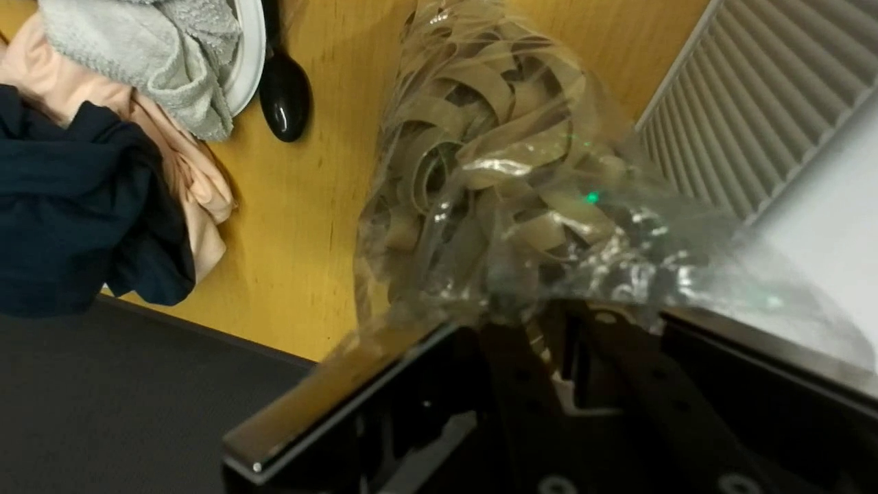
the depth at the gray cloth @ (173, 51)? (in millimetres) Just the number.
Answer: 312
